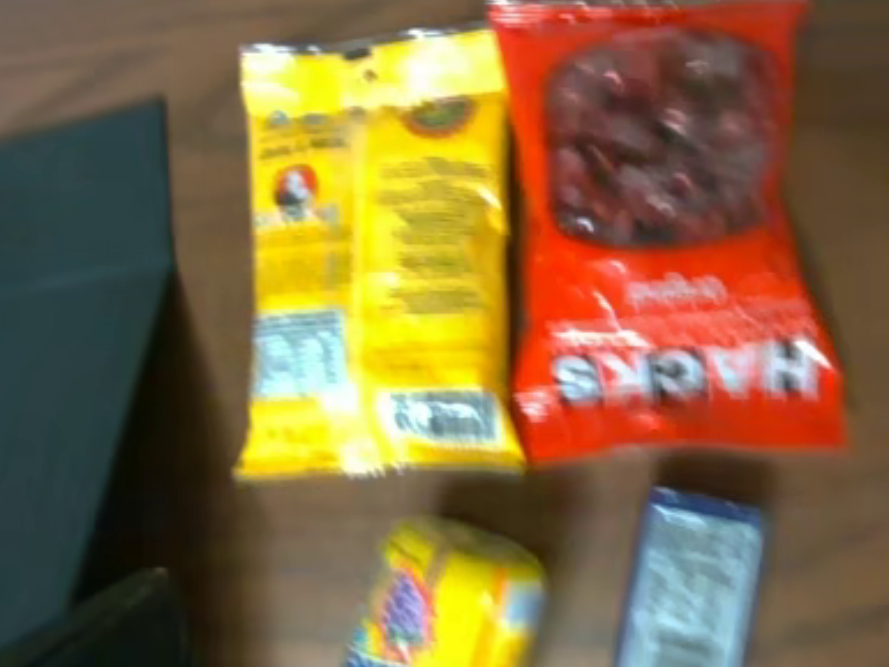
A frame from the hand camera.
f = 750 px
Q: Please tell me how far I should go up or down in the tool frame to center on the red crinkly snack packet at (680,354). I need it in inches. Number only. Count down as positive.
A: 1.4
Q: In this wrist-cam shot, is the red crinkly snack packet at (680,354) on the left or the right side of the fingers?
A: right
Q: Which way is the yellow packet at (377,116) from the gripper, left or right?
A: left
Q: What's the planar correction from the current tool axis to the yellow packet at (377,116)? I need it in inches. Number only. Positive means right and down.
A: -2.4, -1.3
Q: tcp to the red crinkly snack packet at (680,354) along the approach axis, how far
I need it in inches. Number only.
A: 6.3
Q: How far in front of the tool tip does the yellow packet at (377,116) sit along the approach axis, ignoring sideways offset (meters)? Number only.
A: 0.226
